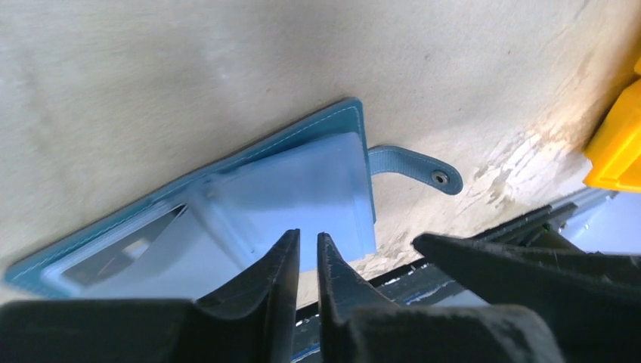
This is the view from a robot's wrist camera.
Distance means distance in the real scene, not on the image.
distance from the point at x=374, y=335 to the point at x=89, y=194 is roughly 0.129 m
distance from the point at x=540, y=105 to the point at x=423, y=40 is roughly 0.159 m
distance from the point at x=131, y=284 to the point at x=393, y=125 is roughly 0.152 m
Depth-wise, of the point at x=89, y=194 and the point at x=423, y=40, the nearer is the point at x=89, y=194.
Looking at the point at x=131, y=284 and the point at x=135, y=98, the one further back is the point at x=131, y=284.
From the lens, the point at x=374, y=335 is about 0.031 m away.
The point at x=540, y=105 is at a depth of 0.254 m.
